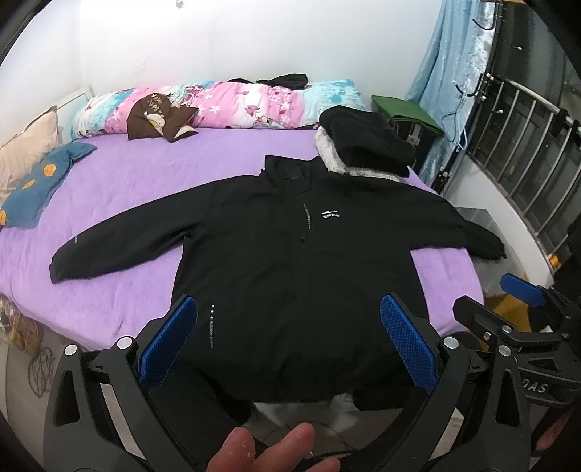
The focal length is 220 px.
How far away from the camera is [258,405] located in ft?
2.104

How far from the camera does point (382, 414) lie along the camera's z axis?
0.619 m

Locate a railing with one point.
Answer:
(527,145)

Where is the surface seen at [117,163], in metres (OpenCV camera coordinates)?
(-0.780, -0.338, 0.773)

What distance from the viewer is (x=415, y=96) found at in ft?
3.811

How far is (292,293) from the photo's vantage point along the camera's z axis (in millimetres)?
459

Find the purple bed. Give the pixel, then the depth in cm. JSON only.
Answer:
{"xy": [153, 182], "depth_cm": 70.3}

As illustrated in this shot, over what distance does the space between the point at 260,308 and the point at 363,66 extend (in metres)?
1.553

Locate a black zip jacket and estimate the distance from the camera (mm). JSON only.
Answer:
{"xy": [291, 276], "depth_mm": 486}

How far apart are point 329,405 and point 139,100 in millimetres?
1742

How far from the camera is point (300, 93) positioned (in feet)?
3.508

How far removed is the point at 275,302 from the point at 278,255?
0.395ft

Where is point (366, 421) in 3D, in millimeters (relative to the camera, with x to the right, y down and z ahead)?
(310, 712, 605)

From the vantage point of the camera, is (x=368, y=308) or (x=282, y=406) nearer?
(x=368, y=308)

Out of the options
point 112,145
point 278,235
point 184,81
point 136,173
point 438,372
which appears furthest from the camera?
point 184,81

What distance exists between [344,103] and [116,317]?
126.8 cm

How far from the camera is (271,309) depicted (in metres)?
0.435

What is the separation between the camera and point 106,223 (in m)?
0.526

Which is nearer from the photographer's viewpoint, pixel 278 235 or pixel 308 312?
pixel 308 312

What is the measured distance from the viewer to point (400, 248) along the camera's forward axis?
1.711 feet
